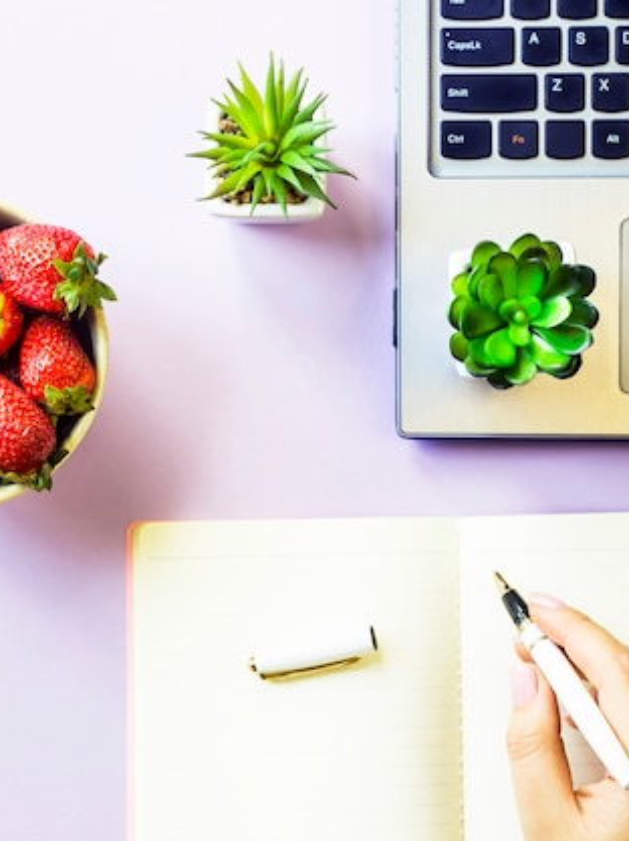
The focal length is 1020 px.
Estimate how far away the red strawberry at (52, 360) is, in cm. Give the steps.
Endpoints: (56, 317), (56, 419)
Real size: about 5.1 cm
Size in pixels = 419 - 317 = 102 px
Depth = focal length * real size / size in pixels = 1020 * 5.1 / 102 = 51.0 cm
